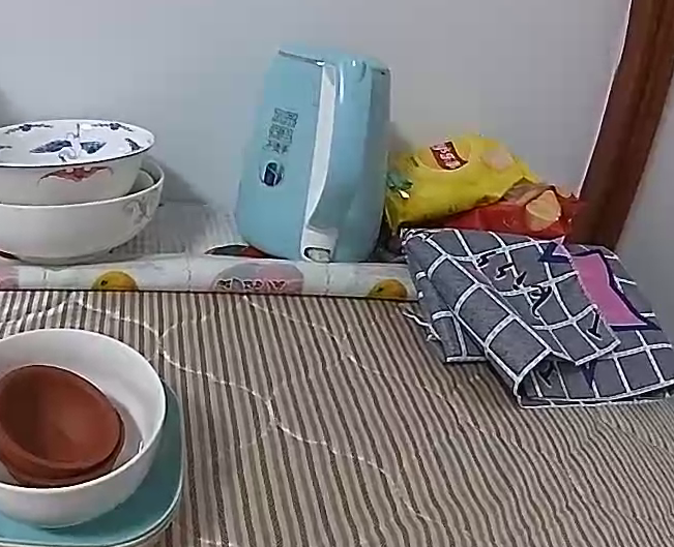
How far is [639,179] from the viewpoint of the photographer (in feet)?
2.63

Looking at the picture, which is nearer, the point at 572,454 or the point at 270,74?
the point at 572,454

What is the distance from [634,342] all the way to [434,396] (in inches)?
9.62

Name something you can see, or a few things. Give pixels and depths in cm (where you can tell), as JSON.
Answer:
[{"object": "larger white bowl", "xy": [57, 222], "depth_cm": 47.7}, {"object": "fruit-patterned roll", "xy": [91, 279], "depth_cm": 50.6}, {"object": "folded grey checked cloth", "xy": [547, 329]}, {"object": "glossy white bowl", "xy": [52, 424], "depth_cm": 30.9}, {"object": "painted bowl", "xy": [57, 160]}, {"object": "pale blue kettle", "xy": [314, 171], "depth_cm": 56.6}]

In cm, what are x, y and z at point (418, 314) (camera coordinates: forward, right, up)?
(60.1, 7.8, -3.7)

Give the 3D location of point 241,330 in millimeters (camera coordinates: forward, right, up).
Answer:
(511, -77, -46)

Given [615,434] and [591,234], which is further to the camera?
[591,234]

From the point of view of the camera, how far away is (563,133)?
81.1 cm

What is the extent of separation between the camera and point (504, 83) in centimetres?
75.4

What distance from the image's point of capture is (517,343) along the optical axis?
1.611ft

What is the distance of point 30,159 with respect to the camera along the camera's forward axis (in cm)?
59.1

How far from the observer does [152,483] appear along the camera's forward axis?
311 millimetres

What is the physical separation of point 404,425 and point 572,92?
554 mm

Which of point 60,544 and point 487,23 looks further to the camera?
point 487,23

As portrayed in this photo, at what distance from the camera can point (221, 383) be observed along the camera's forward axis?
0.45m

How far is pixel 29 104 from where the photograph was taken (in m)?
0.60

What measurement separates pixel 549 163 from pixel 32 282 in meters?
0.66

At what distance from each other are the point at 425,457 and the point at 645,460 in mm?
221
